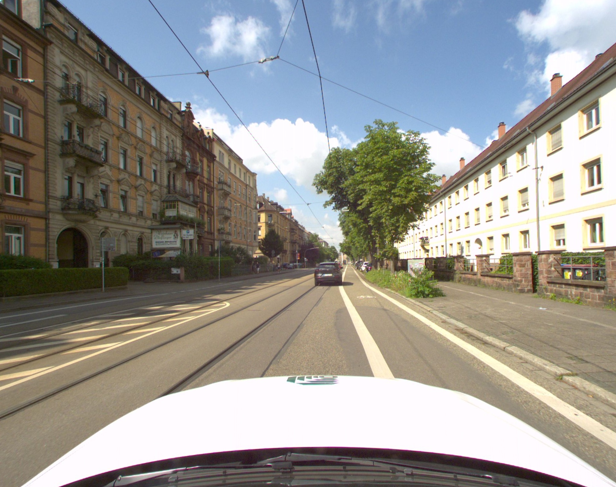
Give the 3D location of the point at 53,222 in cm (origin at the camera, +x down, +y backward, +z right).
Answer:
(-132, -2052, -1674)

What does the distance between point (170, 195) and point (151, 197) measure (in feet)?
8.04

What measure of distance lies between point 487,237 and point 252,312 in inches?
1050

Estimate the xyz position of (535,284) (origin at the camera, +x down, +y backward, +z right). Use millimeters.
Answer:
(1644, -12384, 9103)

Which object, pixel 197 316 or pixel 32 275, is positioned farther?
pixel 32 275

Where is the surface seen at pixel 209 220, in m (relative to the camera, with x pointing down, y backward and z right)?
(-3.17, -44.52, -14.09)

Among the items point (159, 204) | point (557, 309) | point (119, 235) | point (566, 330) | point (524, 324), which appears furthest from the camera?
point (159, 204)

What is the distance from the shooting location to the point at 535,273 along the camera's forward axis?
12.4 metres

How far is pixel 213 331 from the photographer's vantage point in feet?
22.7

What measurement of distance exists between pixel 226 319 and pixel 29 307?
8.54m

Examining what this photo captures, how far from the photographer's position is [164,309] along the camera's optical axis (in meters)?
10.6

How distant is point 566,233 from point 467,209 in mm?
15455

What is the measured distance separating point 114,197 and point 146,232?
6.71 metres

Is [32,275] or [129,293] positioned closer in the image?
[32,275]

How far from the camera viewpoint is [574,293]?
928 centimetres

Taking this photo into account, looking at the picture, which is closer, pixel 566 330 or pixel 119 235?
pixel 566 330

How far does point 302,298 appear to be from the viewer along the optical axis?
1310 centimetres

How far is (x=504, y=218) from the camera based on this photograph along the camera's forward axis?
84.4ft

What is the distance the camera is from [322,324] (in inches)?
294

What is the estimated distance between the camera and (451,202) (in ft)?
128

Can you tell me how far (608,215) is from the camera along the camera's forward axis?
1540cm

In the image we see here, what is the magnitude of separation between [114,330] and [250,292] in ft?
30.9

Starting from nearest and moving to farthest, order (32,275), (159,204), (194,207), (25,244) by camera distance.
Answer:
1. (32,275)
2. (25,244)
3. (159,204)
4. (194,207)
